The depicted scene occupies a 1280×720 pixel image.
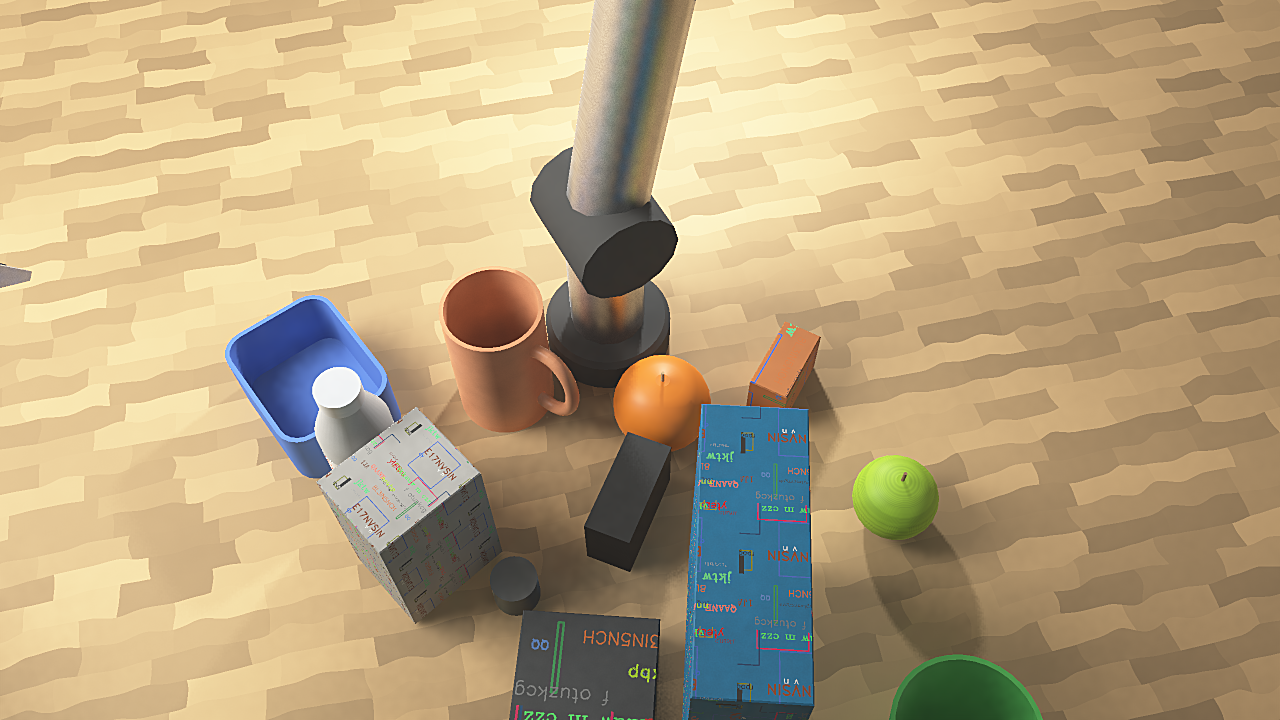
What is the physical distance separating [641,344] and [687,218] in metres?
0.161

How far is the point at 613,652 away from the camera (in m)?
0.737

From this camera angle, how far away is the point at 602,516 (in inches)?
30.37

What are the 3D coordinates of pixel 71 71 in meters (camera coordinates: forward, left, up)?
(1.075, 0.538, 0.273)

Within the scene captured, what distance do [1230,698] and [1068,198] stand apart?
0.433 m

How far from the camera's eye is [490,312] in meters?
0.849

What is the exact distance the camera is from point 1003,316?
3.022ft

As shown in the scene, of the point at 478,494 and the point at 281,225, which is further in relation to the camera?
the point at 281,225

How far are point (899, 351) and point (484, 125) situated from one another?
1.399 feet

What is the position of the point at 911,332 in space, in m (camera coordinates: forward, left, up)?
(0.913, -0.218, 0.022)

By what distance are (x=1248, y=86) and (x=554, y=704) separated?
851 mm

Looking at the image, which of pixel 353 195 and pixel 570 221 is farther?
pixel 353 195

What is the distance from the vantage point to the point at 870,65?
1075 millimetres

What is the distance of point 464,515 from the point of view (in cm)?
73.0

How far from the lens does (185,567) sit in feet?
2.653

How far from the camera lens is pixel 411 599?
2.474 feet

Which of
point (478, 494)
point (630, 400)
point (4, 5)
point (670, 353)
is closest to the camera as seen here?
point (478, 494)
